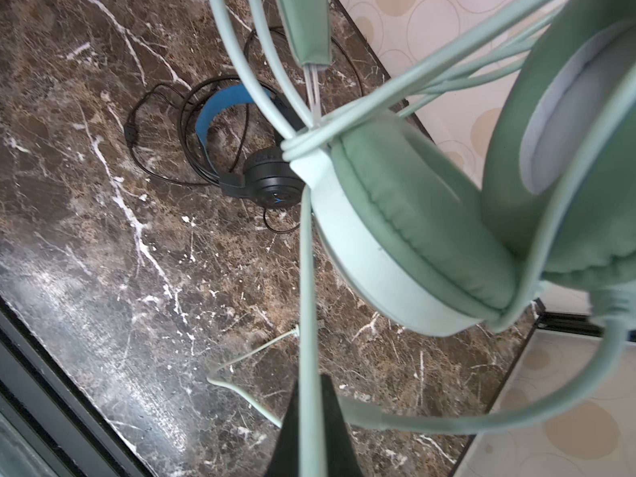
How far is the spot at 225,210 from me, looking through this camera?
42.4 centimetres
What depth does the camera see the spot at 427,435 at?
48.5 centimetres
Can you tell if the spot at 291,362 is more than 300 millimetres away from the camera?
yes
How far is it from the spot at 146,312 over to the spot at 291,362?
22.0 centimetres
